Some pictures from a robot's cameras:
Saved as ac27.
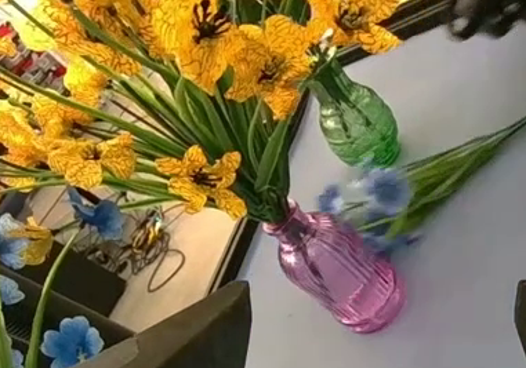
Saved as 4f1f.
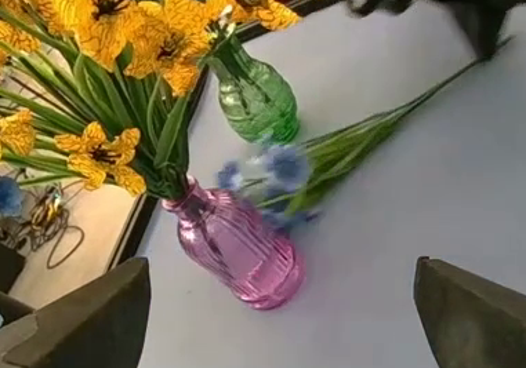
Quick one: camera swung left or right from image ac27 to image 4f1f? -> Right
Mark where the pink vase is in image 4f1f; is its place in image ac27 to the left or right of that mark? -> Right
